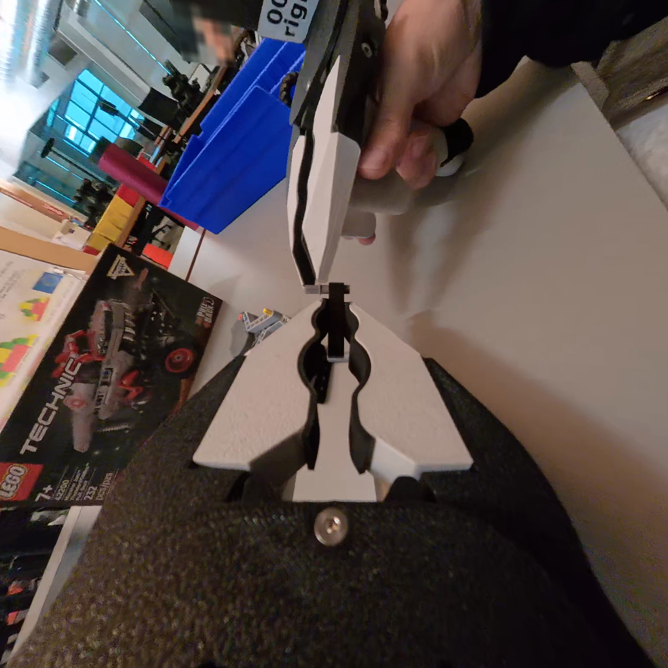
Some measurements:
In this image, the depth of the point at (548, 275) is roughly 14 cm.
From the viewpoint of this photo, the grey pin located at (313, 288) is 15 cm away.
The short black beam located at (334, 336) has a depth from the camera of 13 cm.
